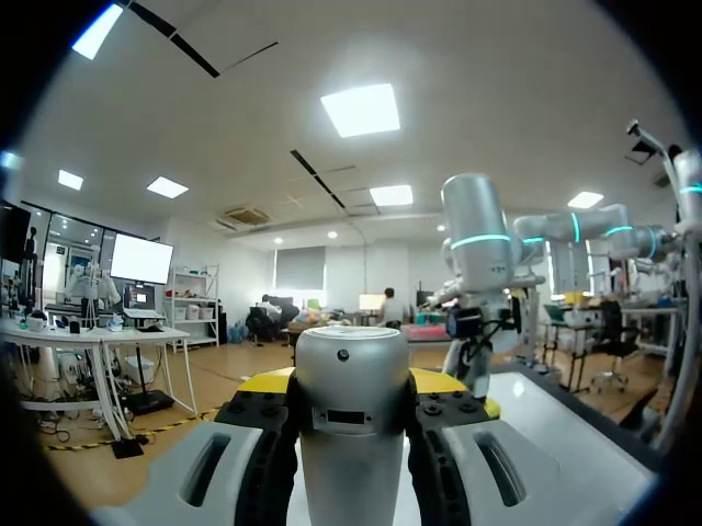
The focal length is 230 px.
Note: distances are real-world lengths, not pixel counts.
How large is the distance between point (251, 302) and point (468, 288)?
5.848 m

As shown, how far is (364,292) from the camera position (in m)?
5.089

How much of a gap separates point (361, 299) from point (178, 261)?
13.170 ft

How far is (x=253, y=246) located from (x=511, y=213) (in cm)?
589.3

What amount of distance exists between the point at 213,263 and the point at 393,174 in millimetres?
4172

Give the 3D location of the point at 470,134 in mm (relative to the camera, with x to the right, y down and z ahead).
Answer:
(1183, -1432, 1904)

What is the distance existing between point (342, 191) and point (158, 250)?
8.566 ft

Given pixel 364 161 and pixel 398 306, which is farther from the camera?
pixel 398 306

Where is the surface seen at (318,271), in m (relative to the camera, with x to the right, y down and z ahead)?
(-0.876, 0.000, 5.330)

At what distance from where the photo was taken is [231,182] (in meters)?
2.774

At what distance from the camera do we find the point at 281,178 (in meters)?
2.832

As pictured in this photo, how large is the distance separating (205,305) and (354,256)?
138.96 inches

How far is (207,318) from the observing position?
3.979 metres

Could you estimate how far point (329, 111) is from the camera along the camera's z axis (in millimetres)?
1611

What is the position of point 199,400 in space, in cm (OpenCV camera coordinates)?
(-154.6, 127.2, 162.6)

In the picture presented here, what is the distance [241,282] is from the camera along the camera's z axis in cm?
520.0

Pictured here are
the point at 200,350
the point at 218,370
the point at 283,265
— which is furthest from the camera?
the point at 283,265

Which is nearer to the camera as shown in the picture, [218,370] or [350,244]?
[218,370]

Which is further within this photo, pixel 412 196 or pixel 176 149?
pixel 412 196

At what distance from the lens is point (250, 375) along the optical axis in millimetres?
2669

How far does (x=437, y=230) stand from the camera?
4.706m

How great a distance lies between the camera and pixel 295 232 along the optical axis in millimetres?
4788

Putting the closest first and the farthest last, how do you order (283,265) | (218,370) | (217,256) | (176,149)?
(176,149), (218,370), (217,256), (283,265)
